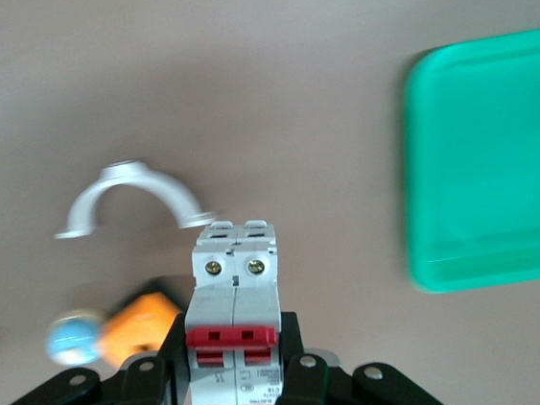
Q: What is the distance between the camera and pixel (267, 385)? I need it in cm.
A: 14.3
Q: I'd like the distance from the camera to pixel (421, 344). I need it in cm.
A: 48.9
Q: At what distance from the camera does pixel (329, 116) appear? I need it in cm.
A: 36.1
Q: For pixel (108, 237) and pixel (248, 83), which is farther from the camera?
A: pixel (108, 237)
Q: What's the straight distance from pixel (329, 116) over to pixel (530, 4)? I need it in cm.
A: 19.9
